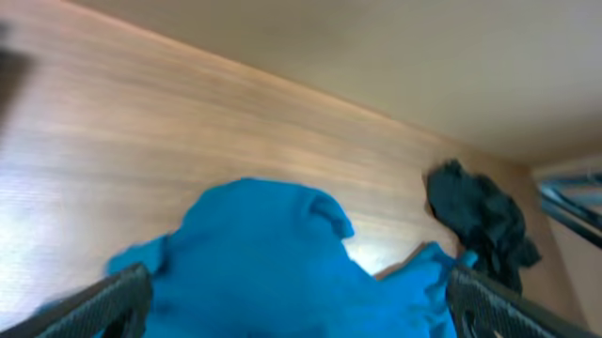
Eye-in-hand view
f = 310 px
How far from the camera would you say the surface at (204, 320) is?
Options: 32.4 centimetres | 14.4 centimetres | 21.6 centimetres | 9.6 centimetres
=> 32.4 centimetres
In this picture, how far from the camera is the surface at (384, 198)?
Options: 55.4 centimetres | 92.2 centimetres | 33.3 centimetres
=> 55.4 centimetres
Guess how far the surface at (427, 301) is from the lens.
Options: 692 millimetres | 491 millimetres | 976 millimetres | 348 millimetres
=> 491 millimetres
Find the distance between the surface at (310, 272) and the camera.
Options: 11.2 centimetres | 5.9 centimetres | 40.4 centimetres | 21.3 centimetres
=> 40.4 centimetres
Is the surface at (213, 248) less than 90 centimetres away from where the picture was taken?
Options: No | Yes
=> Yes
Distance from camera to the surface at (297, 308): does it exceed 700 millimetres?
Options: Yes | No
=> No
